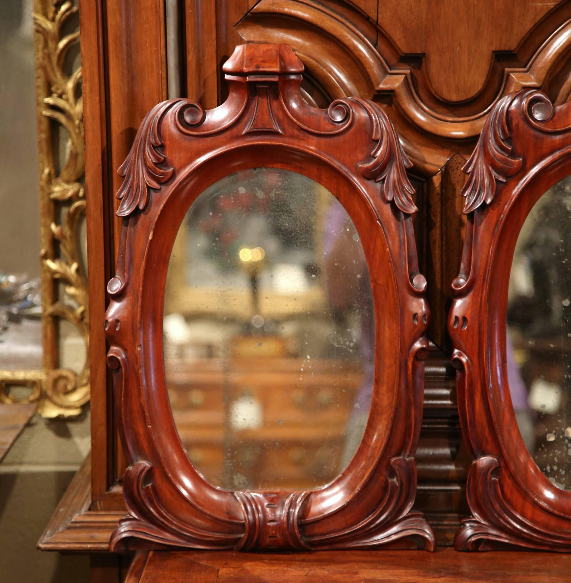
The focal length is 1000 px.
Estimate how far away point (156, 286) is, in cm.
130.1
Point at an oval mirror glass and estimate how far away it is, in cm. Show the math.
Position in the image: (268, 333)
Edge pixels: (264, 168), (273, 487)
Apparent span = √((273 - 264)² + (487 - 168)²) = 319 px
Physical span ≈ 42.0 cm
Depth = focal length · physical span / apparent span = 1000 · 42.0 / 319 = 131.7 cm
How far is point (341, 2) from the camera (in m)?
1.37
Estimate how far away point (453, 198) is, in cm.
138.9
